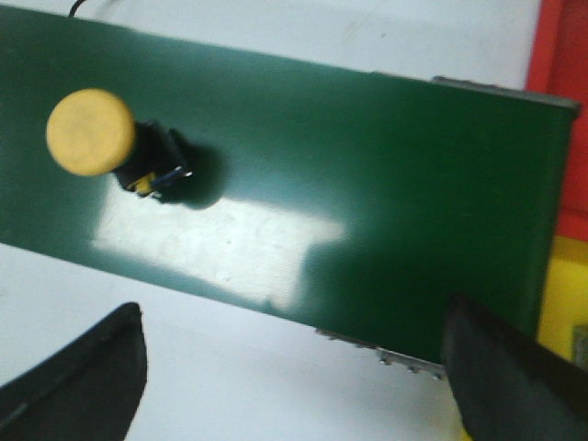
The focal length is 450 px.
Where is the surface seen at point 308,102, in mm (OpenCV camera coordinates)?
(6, -62, 255)

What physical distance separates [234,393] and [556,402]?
271 millimetres

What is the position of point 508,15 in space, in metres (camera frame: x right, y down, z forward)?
(0.148, -0.137, 0.317)

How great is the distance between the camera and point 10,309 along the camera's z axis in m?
0.34

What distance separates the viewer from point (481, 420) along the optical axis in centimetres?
9.8

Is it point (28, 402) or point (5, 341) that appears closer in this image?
point (28, 402)

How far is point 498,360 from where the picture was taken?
3.52 inches

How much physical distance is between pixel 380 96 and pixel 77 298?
25.5cm

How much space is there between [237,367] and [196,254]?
0.10m

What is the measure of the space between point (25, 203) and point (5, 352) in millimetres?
136

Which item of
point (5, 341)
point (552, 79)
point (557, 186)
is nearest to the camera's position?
point (557, 186)

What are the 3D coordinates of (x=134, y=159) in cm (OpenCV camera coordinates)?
(-7.6, -2.4, 21.1)

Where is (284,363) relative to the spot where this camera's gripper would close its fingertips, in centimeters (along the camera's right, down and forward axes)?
(-1.0, 7.3, 19.2)

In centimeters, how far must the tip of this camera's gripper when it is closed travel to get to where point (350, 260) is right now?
13.0

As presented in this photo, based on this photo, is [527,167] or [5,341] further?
[5,341]

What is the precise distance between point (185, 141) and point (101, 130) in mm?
79

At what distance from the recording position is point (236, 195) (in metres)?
0.26

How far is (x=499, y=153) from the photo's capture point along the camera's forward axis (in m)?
0.24

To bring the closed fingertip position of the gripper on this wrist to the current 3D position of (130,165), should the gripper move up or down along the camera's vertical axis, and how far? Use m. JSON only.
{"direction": "up", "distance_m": 0.053}

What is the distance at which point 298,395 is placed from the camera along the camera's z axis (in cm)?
30.6

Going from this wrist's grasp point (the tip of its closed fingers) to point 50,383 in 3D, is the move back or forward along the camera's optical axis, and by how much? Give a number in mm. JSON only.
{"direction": "back", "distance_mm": 40}

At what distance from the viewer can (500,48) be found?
31.5 centimetres

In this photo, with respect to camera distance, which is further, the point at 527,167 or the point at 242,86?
the point at 242,86

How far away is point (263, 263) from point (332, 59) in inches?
6.53

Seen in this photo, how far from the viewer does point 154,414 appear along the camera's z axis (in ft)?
1.03

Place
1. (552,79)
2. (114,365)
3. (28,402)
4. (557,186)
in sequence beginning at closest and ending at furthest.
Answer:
(28,402), (114,365), (557,186), (552,79)

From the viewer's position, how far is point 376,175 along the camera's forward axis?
9.73 inches
